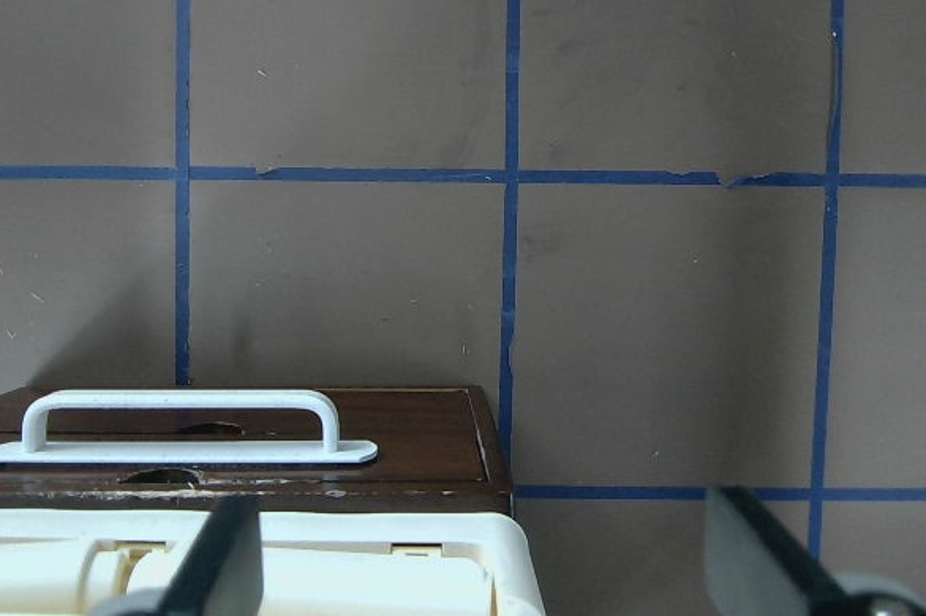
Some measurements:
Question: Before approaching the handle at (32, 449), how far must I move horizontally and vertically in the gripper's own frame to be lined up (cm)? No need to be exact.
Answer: Left: 22 centimeters, down: 7 centimeters.

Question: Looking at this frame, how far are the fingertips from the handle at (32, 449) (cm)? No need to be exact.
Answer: 32 centimeters.

